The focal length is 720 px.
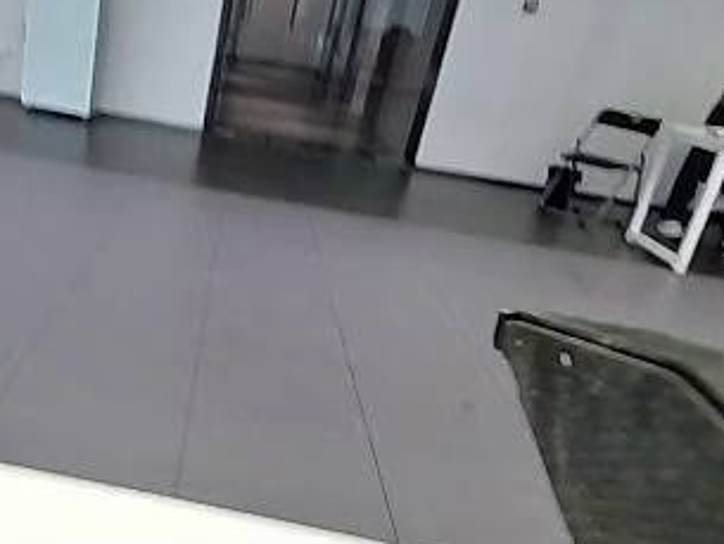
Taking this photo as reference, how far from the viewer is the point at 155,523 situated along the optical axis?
0.375 metres

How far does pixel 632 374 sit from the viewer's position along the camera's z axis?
0.080 meters

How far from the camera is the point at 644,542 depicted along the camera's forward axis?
78 mm

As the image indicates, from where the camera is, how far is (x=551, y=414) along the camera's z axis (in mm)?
94

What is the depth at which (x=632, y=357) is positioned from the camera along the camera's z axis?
0.080m

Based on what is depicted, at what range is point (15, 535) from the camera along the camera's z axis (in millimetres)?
337
